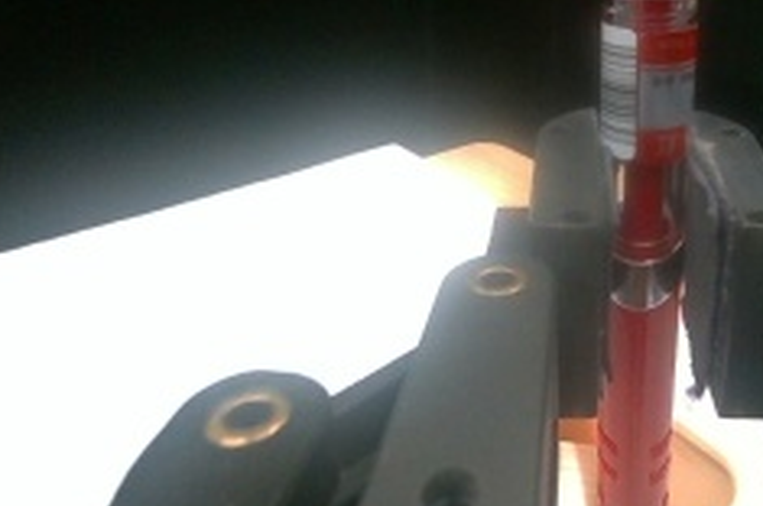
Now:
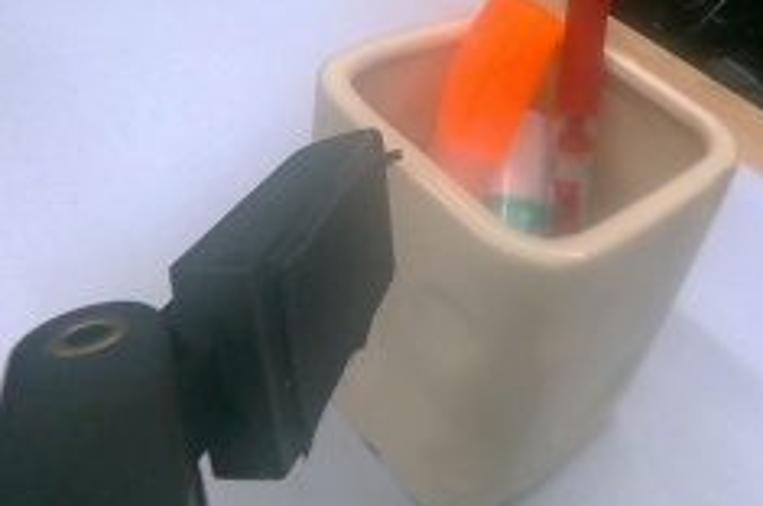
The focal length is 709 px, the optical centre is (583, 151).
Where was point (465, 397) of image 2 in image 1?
out of view
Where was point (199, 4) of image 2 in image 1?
[293, 305]
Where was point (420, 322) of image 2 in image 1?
out of view
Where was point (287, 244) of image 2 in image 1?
on the gripper
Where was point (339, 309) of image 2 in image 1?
on the gripper
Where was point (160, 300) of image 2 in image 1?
out of view
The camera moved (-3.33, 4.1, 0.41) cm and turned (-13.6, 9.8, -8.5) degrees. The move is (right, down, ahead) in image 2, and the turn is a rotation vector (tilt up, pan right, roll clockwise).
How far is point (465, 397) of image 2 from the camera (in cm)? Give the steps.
Same point in image 1: out of view, so can't triangulate
Estimated depth ≈ 15.1 cm
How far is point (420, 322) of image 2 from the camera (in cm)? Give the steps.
Same point in image 1: out of view, so can't triangulate
Estimated depth ≈ 14.7 cm
